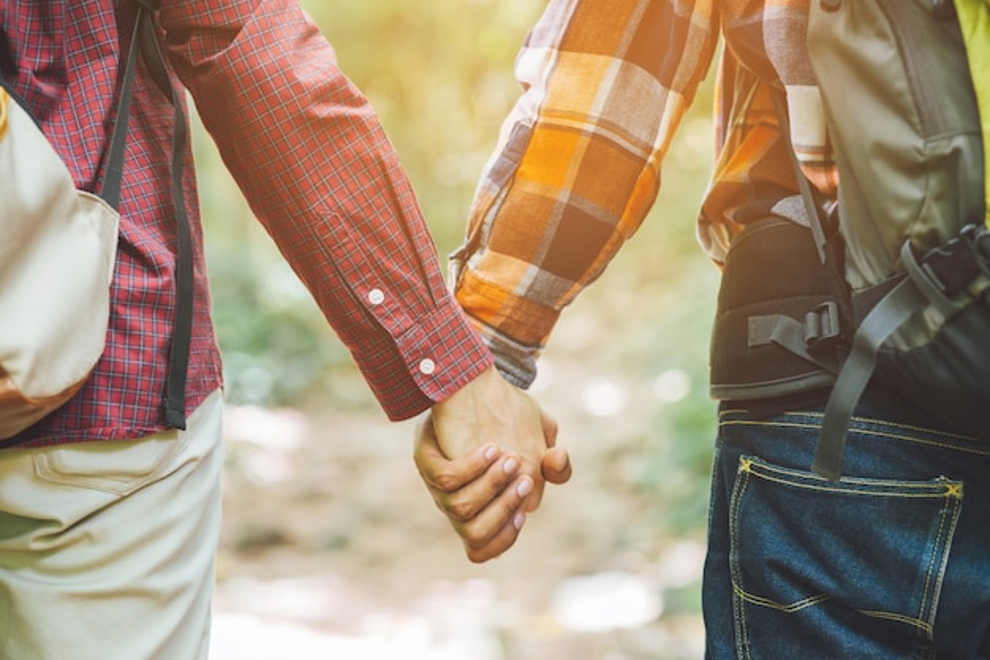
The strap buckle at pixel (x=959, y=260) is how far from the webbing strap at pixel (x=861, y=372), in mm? 109 millimetres
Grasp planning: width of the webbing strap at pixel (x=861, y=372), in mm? 20 millimetres
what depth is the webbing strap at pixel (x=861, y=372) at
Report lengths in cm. 109.9 centimetres
